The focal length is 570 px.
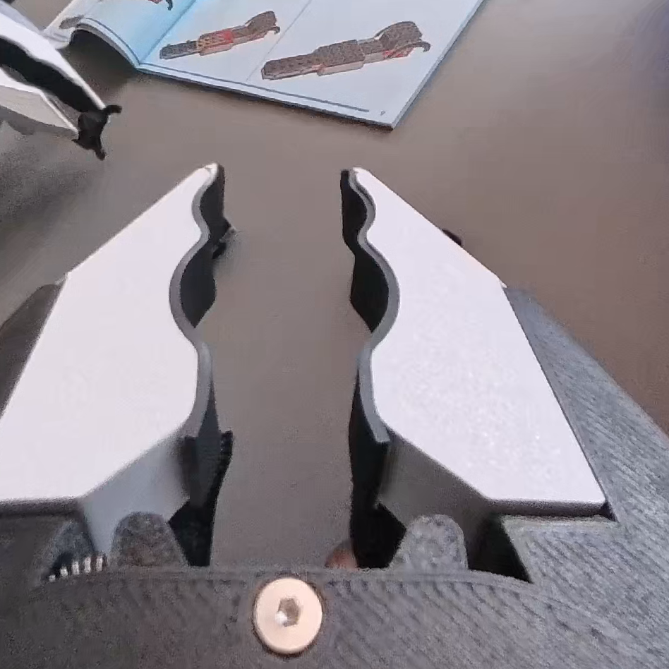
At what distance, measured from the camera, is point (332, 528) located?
170 millimetres

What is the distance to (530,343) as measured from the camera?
9.0 cm

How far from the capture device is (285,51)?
266 millimetres

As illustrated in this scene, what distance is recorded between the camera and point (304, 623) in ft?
0.192

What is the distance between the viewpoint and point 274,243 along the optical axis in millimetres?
220

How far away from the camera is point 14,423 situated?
0.234ft

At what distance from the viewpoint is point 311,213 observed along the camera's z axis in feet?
0.716
